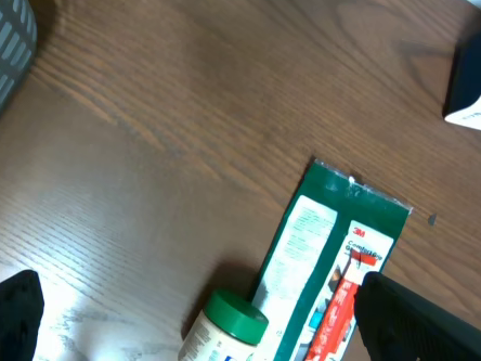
Question: With pixel columns counted from the left edge, is the green packet located at [343, 220]'s column minus the centre column negative or positive?
Answer: positive

Question: Would nudging the green packet located at [343, 220] a little to the right in the camera's view make the gap between the green packet located at [343, 220] and the gripper larger or smaller?
Answer: larger

